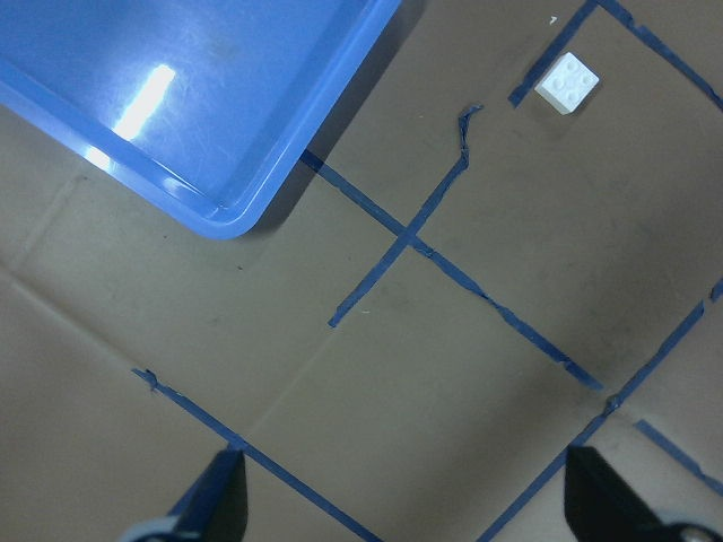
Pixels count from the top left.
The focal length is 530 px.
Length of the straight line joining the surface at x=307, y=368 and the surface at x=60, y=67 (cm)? The distance is about 32.2 centimetres.
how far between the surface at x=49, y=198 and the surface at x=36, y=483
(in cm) That's roughly 26.7 centimetres.
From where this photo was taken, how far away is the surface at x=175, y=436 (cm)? Looks like 47.6 centimetres.
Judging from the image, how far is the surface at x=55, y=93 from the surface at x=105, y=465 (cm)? 33.0 centimetres or so.
